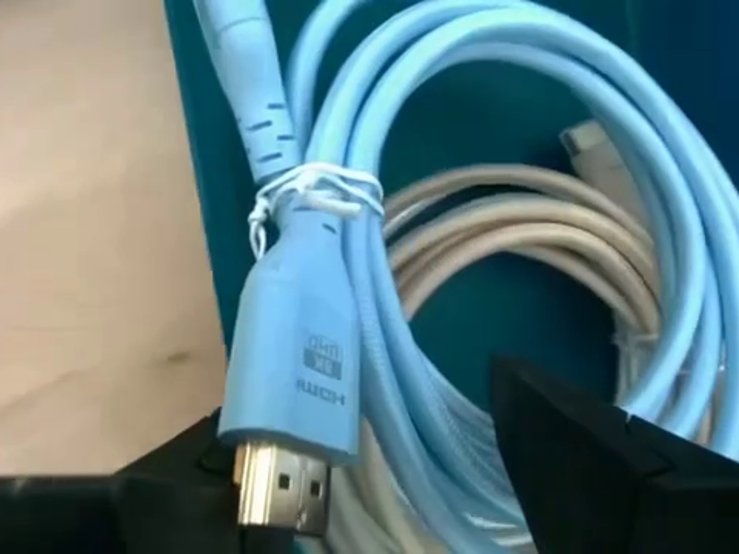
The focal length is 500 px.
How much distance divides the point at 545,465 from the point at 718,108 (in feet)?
0.572

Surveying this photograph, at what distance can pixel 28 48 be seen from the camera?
14.5 centimetres

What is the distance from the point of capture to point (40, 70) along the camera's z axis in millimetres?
146

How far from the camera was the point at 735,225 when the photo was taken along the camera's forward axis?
0.138 meters

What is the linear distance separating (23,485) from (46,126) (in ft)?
0.480

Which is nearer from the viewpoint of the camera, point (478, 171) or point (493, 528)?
point (493, 528)

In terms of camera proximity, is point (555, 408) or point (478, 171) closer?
point (555, 408)

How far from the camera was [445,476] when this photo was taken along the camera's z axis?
10.3cm

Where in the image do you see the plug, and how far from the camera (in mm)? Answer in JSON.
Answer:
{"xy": [282, 483], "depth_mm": 64}

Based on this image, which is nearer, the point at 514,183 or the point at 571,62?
the point at 571,62

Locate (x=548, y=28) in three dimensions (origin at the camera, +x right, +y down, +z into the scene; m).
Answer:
(0.044, -0.061, 0.124)

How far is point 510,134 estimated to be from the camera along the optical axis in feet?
0.600

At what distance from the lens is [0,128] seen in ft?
0.468

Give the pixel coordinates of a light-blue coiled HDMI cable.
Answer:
(670, 200)

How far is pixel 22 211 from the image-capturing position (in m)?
0.144

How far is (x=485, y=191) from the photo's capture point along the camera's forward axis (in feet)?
0.556

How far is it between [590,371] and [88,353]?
0.175 meters

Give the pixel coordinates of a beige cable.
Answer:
(531,263)

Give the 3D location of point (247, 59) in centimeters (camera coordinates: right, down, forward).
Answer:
(-2.3, -4.2, 9.4)

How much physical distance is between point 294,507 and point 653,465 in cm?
4.5
